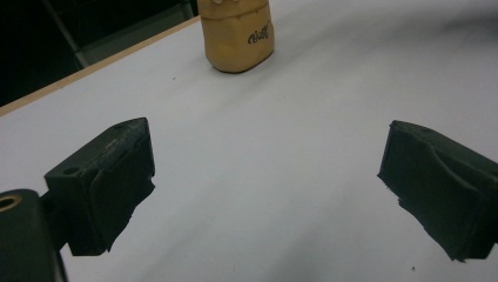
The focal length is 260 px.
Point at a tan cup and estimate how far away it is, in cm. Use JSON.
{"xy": [235, 34], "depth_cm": 25.9}
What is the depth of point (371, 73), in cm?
24.5
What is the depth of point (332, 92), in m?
0.233
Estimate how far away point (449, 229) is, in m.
0.068
